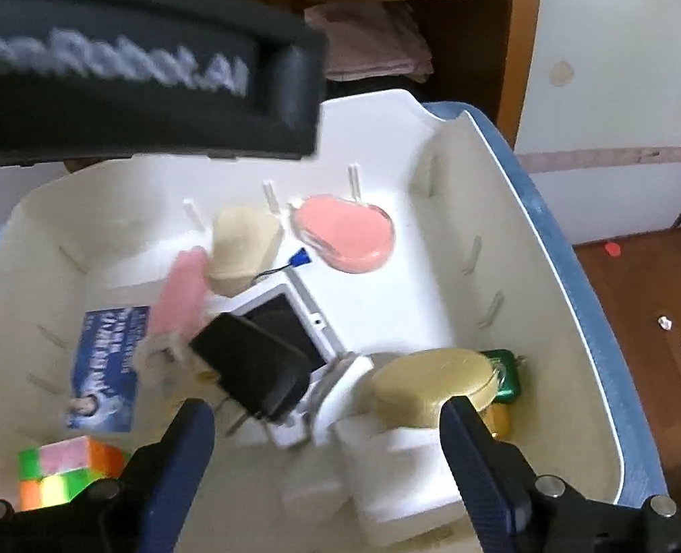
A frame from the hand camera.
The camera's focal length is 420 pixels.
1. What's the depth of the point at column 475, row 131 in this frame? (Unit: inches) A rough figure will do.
8 inches
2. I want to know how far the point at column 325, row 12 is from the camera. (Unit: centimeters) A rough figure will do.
87 centimeters
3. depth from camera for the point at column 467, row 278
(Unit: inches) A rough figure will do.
10 inches
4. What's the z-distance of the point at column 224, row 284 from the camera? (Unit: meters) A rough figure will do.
0.24 meters
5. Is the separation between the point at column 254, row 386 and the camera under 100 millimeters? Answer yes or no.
no
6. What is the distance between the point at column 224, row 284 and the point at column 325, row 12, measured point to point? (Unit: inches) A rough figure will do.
36 inches
